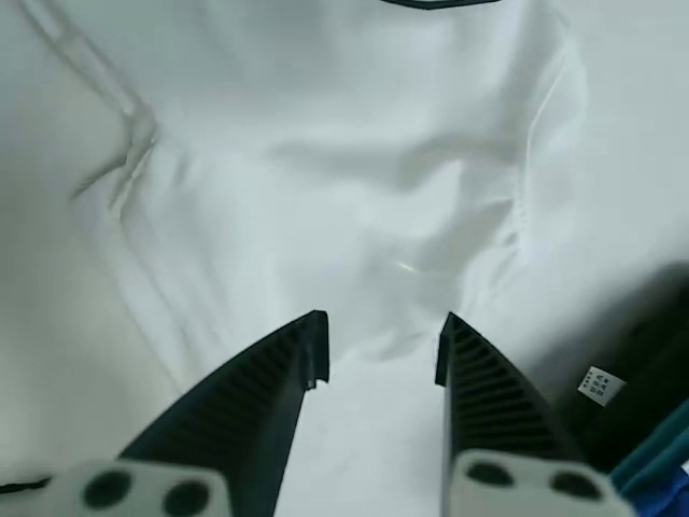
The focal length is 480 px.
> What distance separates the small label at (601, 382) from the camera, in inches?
8.9 in
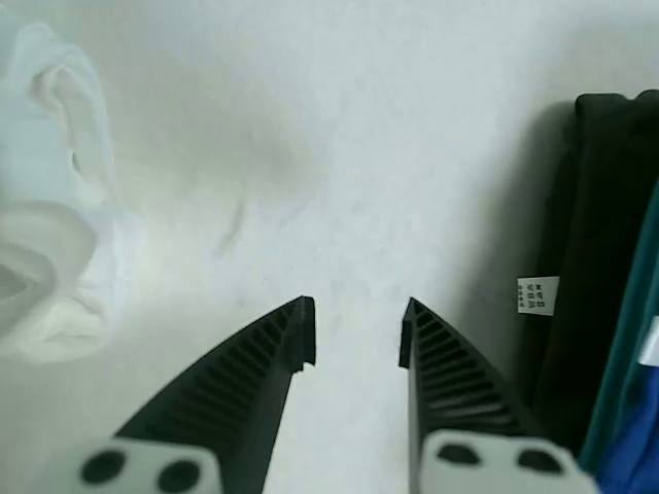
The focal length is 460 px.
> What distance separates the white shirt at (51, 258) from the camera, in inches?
6.7 in
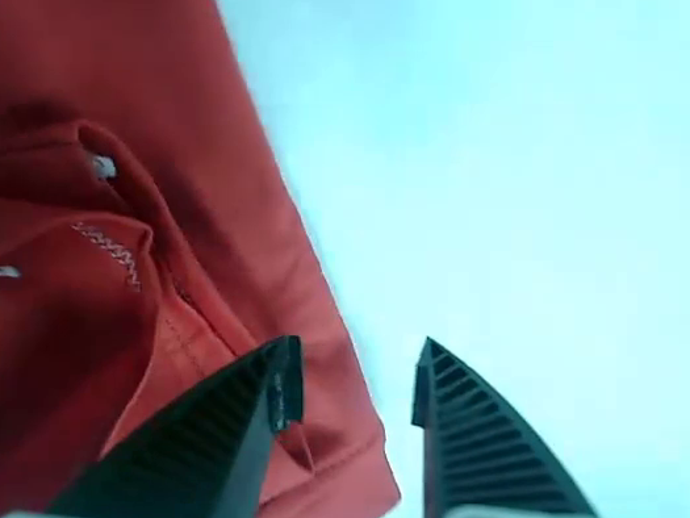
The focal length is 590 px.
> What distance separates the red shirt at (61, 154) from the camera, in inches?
5.6 in
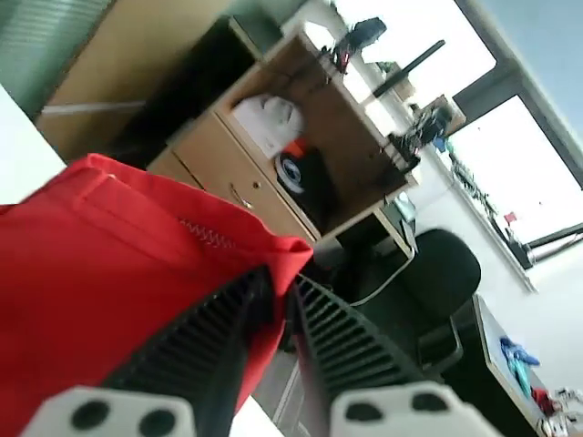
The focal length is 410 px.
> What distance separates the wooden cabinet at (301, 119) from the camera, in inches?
52.9 in
